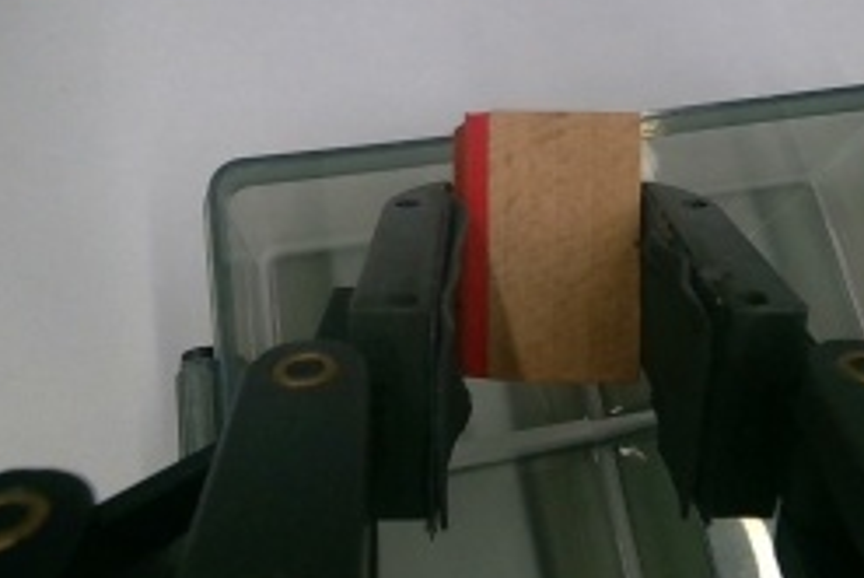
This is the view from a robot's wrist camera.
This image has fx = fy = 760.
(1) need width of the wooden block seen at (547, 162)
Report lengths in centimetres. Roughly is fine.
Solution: 2 centimetres
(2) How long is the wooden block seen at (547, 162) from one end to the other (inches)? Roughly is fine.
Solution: 1 inch
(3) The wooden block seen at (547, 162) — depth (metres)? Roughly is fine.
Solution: 0.08 metres
